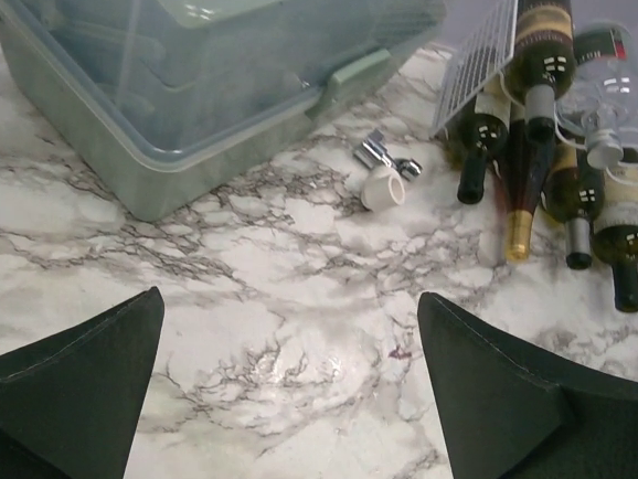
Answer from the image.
- Of the spot at pixel x=138, y=81 and the spot at pixel x=57, y=337, which one is farther from the camera?
- the spot at pixel x=138, y=81
- Give me the difference in range between the spot at pixel x=189, y=352 and the spot at pixel x=119, y=371, the first being farther. No need to be exact.
- 23 cm
- is the spot at pixel x=511, y=8 further away than 40 cm from cam
(yes/no)
- yes
- Estimate the distance between the camera and the spot at pixel x=185, y=416. No need to be exact.
- 32 cm
- What depth does the camera see the spot at pixel x=319, y=438 at? No need to be exact.
- 35 cm
- For the log: distance between the spot at pixel x=319, y=438 and the spot at pixel x=138, y=81? No need to be exact.
- 30 cm
